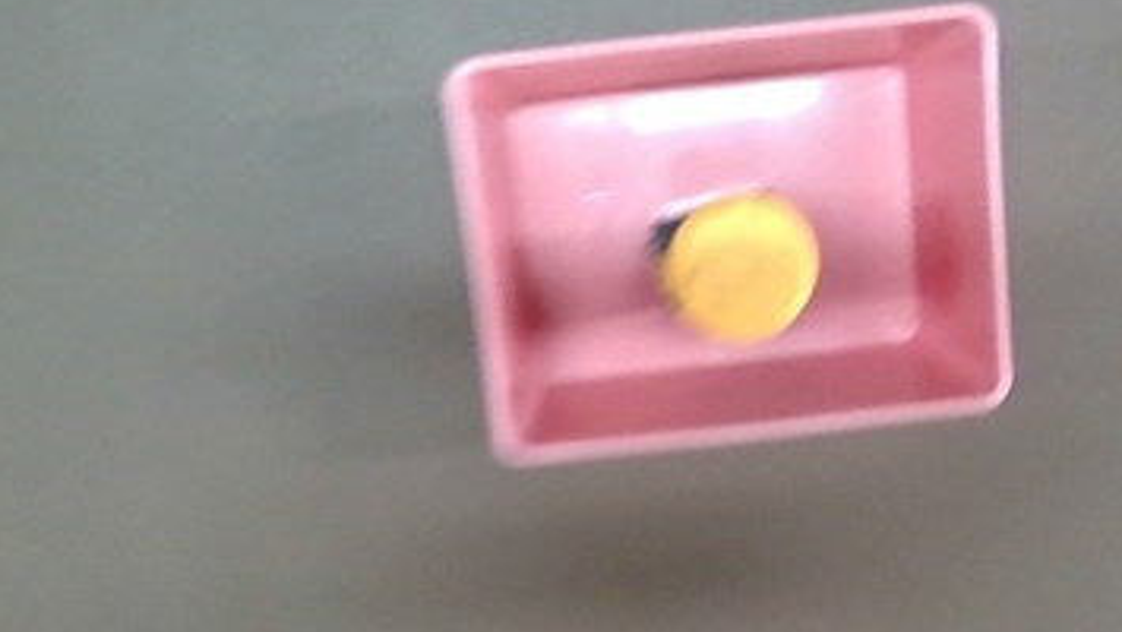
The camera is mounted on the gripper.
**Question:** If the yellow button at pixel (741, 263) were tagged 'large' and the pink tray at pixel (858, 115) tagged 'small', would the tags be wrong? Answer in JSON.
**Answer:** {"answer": "yes"}

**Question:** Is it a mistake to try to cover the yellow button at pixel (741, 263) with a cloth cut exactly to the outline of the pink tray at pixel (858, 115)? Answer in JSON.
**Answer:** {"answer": "no"}

